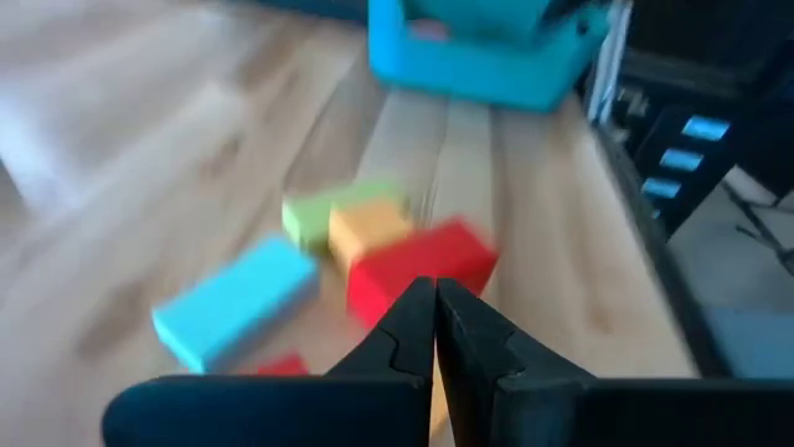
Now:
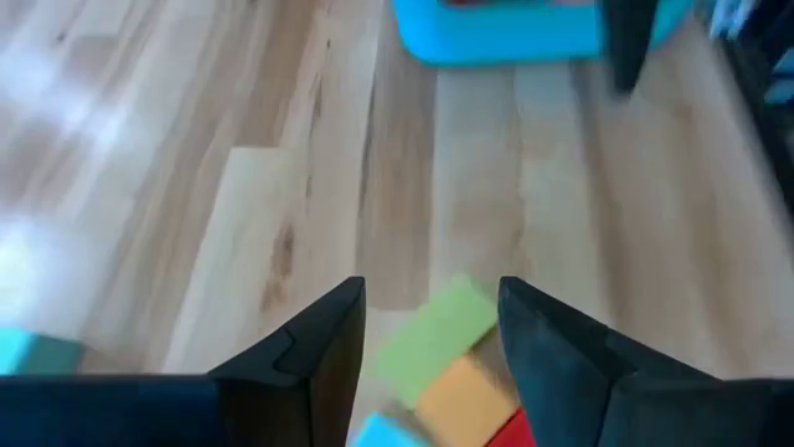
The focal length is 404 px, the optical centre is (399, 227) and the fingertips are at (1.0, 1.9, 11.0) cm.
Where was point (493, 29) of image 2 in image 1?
[436, 59]
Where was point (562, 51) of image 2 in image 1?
[483, 92]
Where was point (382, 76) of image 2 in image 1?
[348, 82]
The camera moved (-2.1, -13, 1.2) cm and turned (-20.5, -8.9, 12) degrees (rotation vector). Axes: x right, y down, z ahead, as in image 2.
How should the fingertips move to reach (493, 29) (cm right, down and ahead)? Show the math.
Match in image 1: (436, 59)
Lens distortion: small
Corrected for the turn = (436, 59) rotated by (20.5, 8.9, -12) degrees = (455, -171)
Shift in y = -171 − 29 = -200 px
Pixels from centre = -171 − 227 = -398 px
Depth = (focal length × move down − pixels from centre × move ahead) ÷ shift = (404 × (-13) − (-398) × 1.2) ÷ (-200) = (-5252 − (-477.6)) ÷ (-200) = -4774.4 ÷ (-200) = 23.9 cm
Right of the camera = (x − centre x) × depth ÷ focal length = (493 − 399) × 23.9 ÷ 404 = 5.6 cm
Down from the camera = (y − centre y) × depth ÷ focal length = (29 − 227) × 23.9 ÷ 404 = -11.7 cm
Offset = (right, down, depth) − fingertips = (5.6, -11.7, 23.9) − (1.0, 1.9, 11.0) = (4.6, -13.6, 12.9) cm
Would the fingertips close on that exact spot? no
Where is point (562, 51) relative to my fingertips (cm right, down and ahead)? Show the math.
Match in image 1: (483, 92)
Lens distortion: small
Corrected for the turn = (483, 92) rotated by (20.5, 8.9, -12) degrees = (523, -140)
Shift in y = -140 − 51 = -191 px
Pixels from centre = -140 − 227 = -367 px
Depth = (focal length × move down − pixels from centre × move ahead) ÷ shift = (404 × (-13) − (-367) × 1.2) ÷ (-191) = (-5252 − (-440.4)) ÷ (-191) = -4811.6 ÷ (-191) = 25.2 cm
Right of the camera ≈ 10.3 cm
Down from the camera ≈ -11.1 cm
Offset = (right, down, depth) − fingertips = (10.3, -11.1, 25.2) − (1.0, 1.9, 11.0) = (9.3, -13.0, 14.2) cm
Would the fingertips close on that exact spot? no
